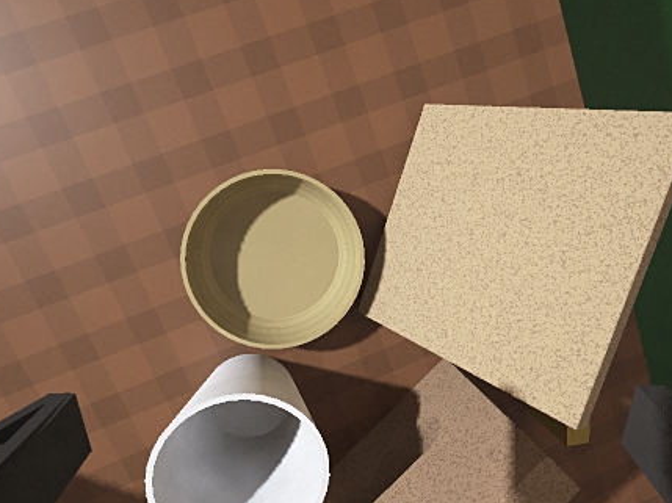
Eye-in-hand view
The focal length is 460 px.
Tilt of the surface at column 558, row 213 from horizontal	58 deg
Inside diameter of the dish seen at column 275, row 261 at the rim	105 mm
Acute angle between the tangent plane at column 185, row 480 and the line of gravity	8 deg
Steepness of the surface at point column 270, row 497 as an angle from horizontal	82 deg
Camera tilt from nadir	10 deg
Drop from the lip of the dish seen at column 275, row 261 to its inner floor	25 mm
